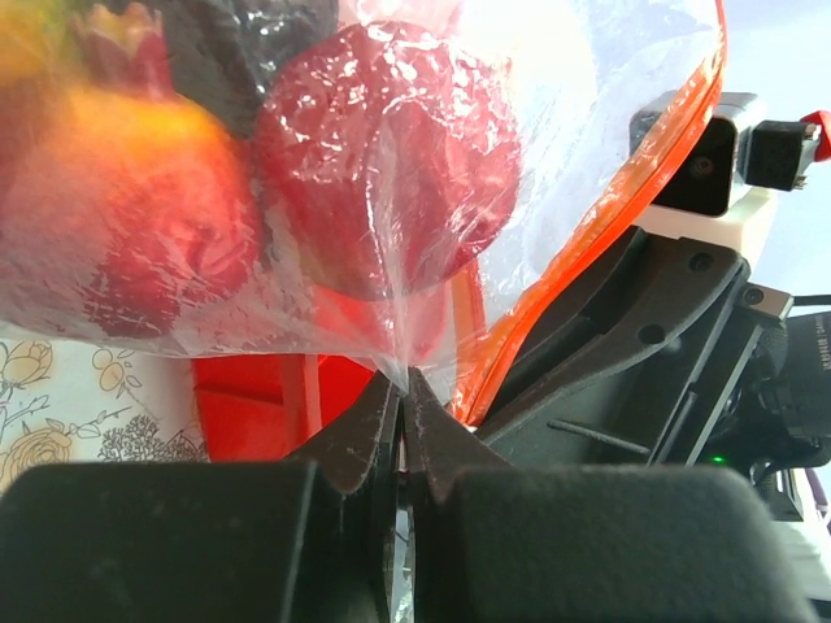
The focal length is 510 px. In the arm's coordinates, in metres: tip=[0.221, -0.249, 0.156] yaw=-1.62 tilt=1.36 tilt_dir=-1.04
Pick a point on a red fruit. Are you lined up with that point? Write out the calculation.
Red fruit: pixel (387, 143)
Where the gripper would land if lowered vertically: (400, 377)
Offset right in the picture ≈ -0.032 m
Offset up in the picture ≈ 0.064 m
Picture right, in the arm's axes = (cos(yaw), sin(yaw)) = (cos(-1.62), sin(-1.62)) = (-0.049, -0.999)
Picture up, in the arm's axes = (-sin(yaw), cos(yaw)) = (0.999, -0.049)
Move = offset right × picture right + offset up × picture up = -0.032 × (-0.049, -0.999) + 0.064 × (0.999, -0.049) = (0.066, 0.029) m
Target = tip + move = (0.221, -0.249) + (0.066, 0.029) = (0.287, -0.220) m
Distance to move = √(0.066² + 0.029²) = 0.072 m
Lined up (within 0.02 m)? 0.072 ≥ 0.02, so no
